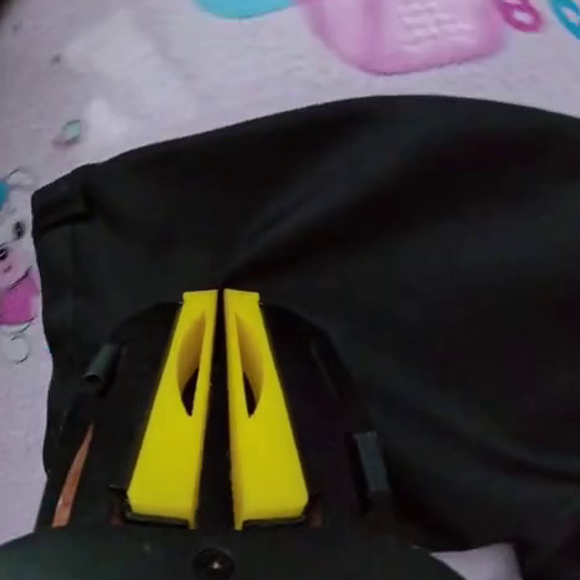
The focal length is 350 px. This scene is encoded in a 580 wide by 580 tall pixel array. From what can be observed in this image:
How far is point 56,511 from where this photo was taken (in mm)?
48

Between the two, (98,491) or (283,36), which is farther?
(283,36)

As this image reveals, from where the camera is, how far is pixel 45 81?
0.500ft

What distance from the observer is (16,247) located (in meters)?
0.16

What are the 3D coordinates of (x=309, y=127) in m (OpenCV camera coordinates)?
(0.012, -0.073, 0.150)

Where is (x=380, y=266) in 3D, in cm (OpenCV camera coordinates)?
(4.1, -1.1, 15.8)

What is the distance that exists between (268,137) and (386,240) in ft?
0.23

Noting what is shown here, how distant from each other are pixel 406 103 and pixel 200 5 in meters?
0.12

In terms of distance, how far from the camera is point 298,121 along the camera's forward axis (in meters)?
0.15

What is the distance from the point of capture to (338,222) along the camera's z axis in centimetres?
15.2

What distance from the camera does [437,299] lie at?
15.6 cm

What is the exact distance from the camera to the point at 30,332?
0.538 feet

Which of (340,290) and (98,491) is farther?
(340,290)

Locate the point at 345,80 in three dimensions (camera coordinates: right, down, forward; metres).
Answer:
(0.031, -0.098, 0.150)

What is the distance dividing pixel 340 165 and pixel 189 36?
105 millimetres

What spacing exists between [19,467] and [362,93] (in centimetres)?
30.9

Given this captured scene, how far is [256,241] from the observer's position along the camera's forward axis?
6.16 inches

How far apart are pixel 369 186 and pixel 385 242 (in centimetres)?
2.6

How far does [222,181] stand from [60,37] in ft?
0.49

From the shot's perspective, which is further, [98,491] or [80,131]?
[80,131]

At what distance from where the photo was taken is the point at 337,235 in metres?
0.15
